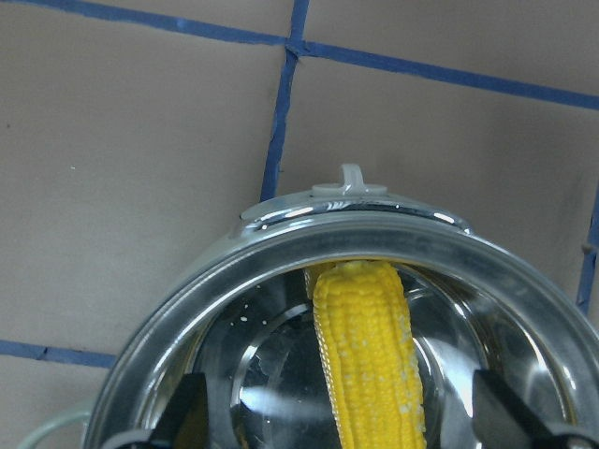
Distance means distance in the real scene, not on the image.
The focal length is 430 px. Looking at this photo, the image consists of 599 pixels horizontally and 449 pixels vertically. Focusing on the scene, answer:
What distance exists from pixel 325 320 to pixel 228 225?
4.54 inches

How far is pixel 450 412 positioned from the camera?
273 millimetres

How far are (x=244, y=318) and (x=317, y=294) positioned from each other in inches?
2.31

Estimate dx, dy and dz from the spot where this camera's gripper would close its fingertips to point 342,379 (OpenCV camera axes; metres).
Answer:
(0.008, 0.021, 0.059)

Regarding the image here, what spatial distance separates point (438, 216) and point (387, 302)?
0.181ft

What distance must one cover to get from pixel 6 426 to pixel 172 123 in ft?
0.80

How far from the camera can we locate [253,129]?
30.0 centimetres

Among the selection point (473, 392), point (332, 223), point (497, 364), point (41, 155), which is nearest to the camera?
point (473, 392)

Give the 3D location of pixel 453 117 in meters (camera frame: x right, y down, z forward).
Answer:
(0.106, -0.075, 0.307)

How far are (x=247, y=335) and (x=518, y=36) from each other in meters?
0.28

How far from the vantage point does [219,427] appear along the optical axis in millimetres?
260

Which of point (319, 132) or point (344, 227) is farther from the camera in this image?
point (319, 132)

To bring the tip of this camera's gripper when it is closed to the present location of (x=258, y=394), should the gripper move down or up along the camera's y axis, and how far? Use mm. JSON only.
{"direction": "down", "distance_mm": 48}

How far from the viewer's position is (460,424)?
270 millimetres

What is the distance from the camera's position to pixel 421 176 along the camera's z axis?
30.8 centimetres

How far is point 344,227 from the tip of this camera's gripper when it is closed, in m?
0.06

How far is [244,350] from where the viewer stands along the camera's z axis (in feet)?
0.87

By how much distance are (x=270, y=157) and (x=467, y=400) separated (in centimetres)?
20.3

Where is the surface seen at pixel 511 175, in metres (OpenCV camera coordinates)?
(0.149, -0.035, 0.311)

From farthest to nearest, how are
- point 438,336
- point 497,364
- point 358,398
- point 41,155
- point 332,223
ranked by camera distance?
point 41,155, point 438,336, point 497,364, point 358,398, point 332,223

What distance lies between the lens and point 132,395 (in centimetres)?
18.0

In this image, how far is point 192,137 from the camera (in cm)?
29.9

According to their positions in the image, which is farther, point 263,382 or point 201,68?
point 201,68

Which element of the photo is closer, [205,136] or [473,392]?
[473,392]

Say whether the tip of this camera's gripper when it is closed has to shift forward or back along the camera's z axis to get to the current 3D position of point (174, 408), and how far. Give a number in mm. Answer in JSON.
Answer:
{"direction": "back", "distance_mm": 39}

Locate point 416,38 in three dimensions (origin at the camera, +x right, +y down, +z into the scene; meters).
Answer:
(0.079, -0.129, 0.302)

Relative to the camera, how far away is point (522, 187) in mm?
312
